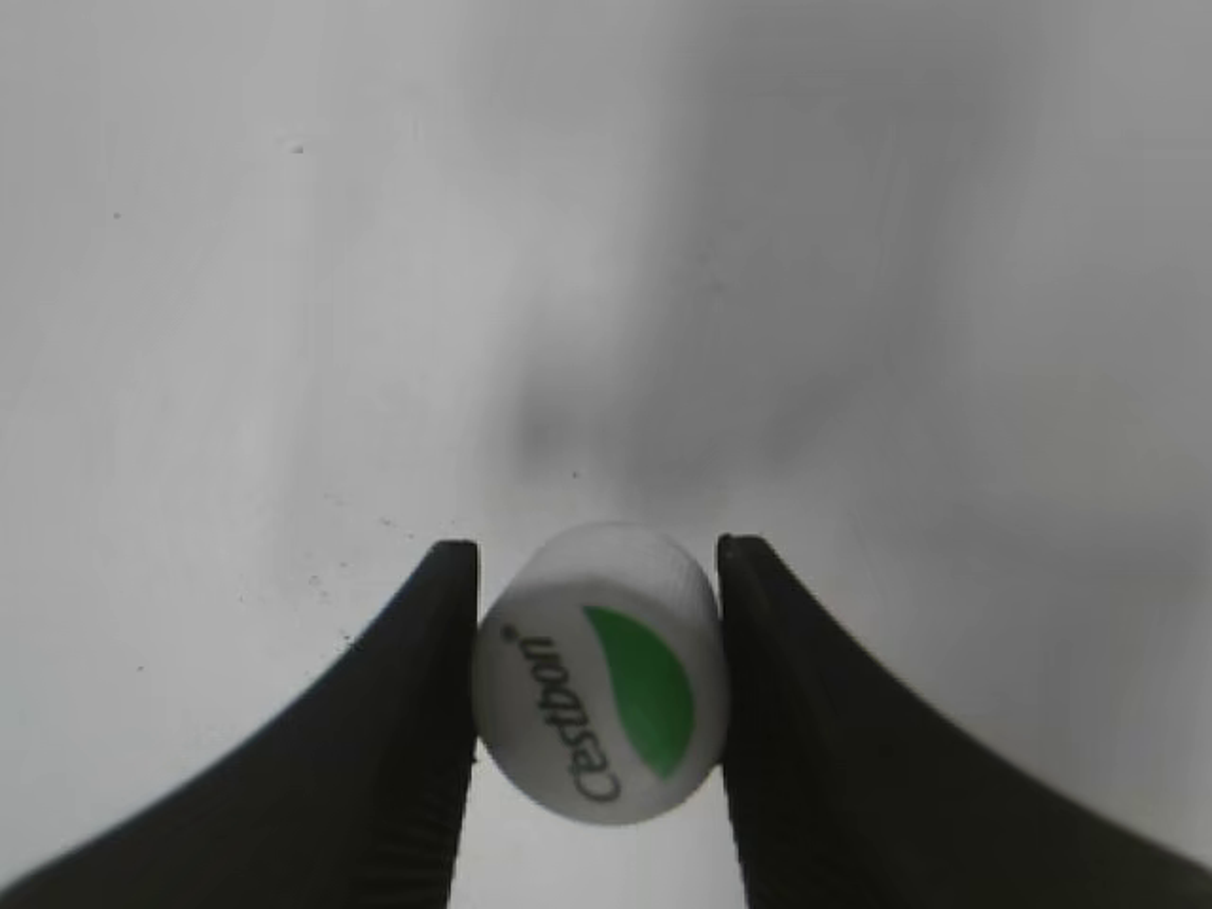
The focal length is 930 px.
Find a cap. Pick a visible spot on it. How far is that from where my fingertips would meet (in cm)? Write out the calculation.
Where the fingertips would meet: at (601, 614), depth ≈ 12.1 cm
Cap: at (603, 671), depth ≈ 9.9 cm
Ahead = object depth - fingertip depth = 9.9 - 12.1 = -2.2 cm
Right of the fingertips ≈ 0.0 cm
Down from the fingertips ≈ 0.1 cm
Straight-line distance = sqrt(ahead^2 + right^2 + down^2) = sqrt((-2.2)^2 + 0.0^2 + 0.1^2) = 2.2 cm
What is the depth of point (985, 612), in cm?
14.3
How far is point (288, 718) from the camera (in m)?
0.08
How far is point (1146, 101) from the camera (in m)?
0.12
